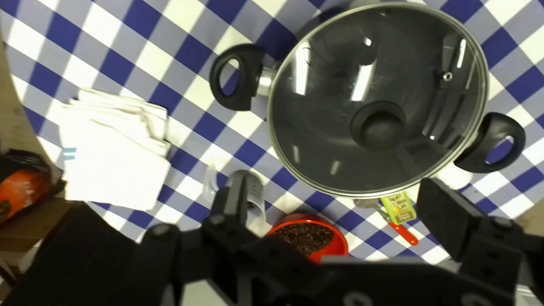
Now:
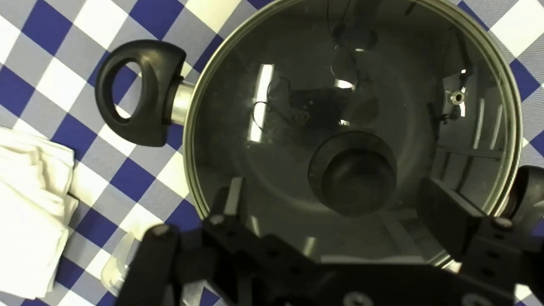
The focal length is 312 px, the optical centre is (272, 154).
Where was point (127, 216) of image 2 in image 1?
[205, 153]
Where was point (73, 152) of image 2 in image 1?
[166, 110]
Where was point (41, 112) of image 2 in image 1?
[140, 82]
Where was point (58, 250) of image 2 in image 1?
[164, 178]
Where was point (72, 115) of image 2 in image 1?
[163, 83]
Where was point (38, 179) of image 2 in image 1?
[146, 131]
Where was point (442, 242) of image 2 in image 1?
on the gripper
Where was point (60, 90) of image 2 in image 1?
[153, 64]
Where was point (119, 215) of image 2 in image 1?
[199, 152]
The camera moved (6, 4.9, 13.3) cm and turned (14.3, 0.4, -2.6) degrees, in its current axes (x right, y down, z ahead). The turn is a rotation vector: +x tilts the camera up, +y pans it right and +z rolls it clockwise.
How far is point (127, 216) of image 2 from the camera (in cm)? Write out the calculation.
Match in image 1: (205, 153)
Lens distortion: small
Without the rotation = (205, 153) rotated by (-14.3, -0.4, 2.6) degrees = (199, 229)
Disparity in x = 199 - 127 = 72 px
Pixels from centre = 199 - 272 = -73 px
Depth = (focal length * move right - pixels from centre * move ahead) / disparity = (312 * 6 - (-73) * 13.3) / 72 = (1872 - (-970.9)) / 72 = 2842.9 / 72 = 39.5 cm
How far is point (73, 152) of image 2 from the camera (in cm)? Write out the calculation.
Match in image 1: (166, 110)
Lens distortion: small
Without the rotation = (166, 110) rotated by (-14.3, -0.4, 2.6) degrees = (165, 183)
Disparity in x = 165 - 73 = 92 px
Pixels from centre = 165 - 272 = -107 px
Depth = (focal length * move right - pixels from centre * move ahead) / disparity = (312 * 6 - (-107) * 13.3) / 92 = (1872 - (-1423.1)) / 92 = 3295.1 / 92 = 35.8 cm
